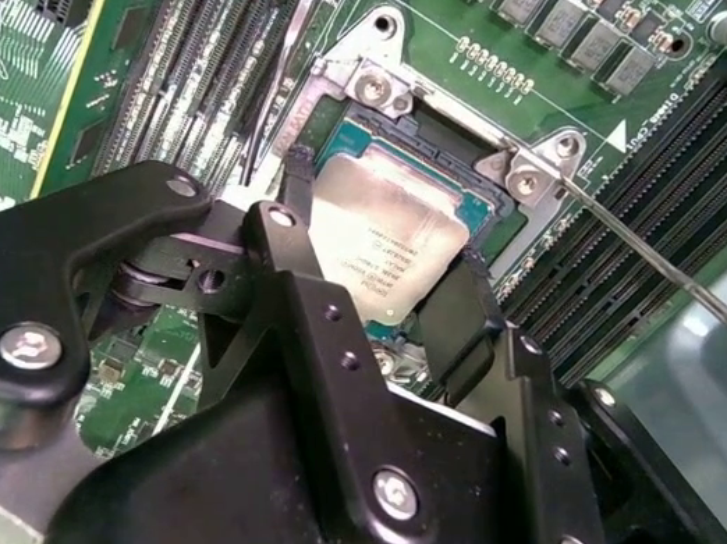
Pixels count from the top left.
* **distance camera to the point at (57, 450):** 6 cm.
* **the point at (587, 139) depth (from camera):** 14 cm.
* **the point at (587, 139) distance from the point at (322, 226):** 7 cm.
